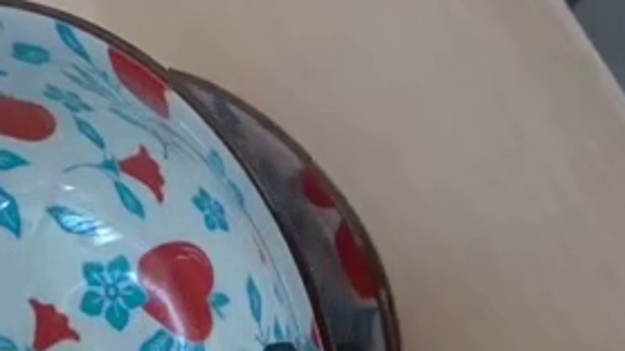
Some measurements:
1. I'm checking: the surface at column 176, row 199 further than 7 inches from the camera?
Nope.
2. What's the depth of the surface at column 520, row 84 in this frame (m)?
Roughly 0.195 metres.
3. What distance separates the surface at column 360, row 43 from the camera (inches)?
Roughly 8.0 inches.
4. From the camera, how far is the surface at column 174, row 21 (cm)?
Roughly 21.0 centimetres.
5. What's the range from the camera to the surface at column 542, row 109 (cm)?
Roughly 19.4 centimetres.
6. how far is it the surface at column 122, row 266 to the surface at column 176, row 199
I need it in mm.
Roughly 21 millimetres.
